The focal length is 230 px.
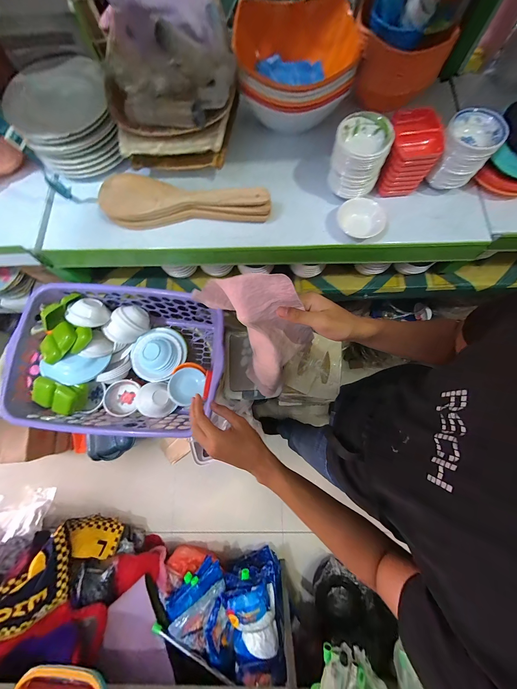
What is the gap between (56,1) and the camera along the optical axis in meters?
0.390

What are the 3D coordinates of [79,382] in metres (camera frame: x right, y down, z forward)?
(-0.420, 0.088, 0.540)

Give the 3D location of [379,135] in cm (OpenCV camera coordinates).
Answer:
(20.1, -34.7, 38.0)

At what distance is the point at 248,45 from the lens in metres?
0.438

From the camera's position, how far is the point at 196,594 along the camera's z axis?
3.052 ft

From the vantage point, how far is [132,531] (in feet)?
3.838

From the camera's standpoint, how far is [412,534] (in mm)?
249

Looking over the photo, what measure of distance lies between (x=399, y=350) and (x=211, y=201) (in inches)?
16.44

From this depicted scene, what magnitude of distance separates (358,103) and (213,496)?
164.0cm

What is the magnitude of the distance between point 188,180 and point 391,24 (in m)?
0.439

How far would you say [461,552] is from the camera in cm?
18.7

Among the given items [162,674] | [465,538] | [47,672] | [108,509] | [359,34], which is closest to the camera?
[465,538]

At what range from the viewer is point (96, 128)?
42.5cm

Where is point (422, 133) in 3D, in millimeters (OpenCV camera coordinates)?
(275, -353, 385)

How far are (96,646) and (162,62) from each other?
1.722 m

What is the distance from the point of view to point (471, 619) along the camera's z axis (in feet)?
0.561

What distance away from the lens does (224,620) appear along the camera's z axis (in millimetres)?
906

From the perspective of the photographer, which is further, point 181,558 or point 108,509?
point 108,509

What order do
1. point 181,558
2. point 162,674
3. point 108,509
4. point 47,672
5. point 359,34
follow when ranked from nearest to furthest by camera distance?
point 359,34
point 47,672
point 162,674
point 181,558
point 108,509

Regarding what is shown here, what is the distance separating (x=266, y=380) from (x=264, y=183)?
392mm

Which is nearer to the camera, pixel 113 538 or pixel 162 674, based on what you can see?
pixel 162 674

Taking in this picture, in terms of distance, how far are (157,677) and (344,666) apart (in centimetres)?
66.1
